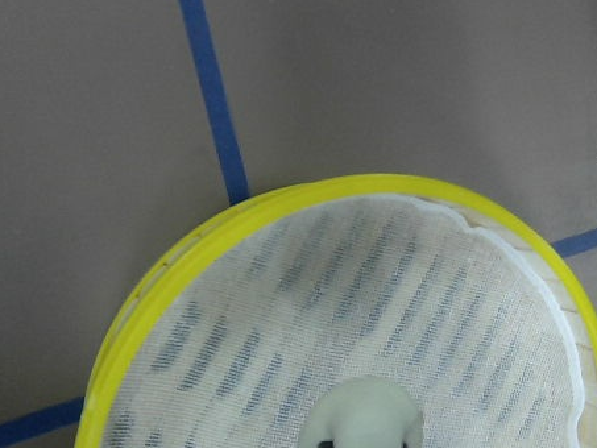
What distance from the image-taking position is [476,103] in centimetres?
28.8

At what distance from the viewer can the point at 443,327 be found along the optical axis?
0.810 ft

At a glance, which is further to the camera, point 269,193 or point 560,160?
point 560,160

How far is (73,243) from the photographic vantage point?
9.48 inches

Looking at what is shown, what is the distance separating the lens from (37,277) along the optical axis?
23.8cm

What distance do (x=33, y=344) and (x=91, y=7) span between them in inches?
5.19

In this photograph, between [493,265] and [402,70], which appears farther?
[402,70]

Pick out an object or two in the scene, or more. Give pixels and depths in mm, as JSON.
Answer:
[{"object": "bun", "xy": [370, 420], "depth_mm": 153}]

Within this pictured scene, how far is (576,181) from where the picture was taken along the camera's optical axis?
0.305 metres

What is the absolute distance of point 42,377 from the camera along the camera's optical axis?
0.239 metres

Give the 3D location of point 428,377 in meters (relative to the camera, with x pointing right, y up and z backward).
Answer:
(0.055, -0.064, -0.251)

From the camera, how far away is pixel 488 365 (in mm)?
257

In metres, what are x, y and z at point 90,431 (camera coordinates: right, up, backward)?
(-0.061, -0.061, -0.178)

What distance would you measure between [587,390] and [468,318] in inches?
2.23

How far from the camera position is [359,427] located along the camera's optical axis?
0.149 metres

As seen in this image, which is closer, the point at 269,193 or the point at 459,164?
the point at 269,193

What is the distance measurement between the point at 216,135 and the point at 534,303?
0.149 meters

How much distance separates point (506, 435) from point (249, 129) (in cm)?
17.4
